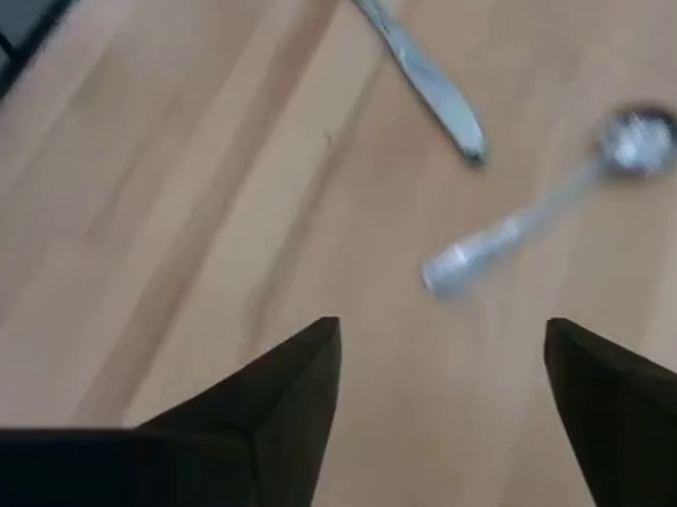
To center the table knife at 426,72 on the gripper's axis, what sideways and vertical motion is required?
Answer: 7 millimetres right, 65 millimetres up.
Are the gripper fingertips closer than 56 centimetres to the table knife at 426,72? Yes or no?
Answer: Yes.
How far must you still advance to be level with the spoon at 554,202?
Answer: 160 millimetres.
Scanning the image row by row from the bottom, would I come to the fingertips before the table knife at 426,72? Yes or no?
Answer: Yes.
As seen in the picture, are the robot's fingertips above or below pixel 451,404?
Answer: Above.
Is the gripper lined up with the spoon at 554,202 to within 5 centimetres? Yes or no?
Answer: No.
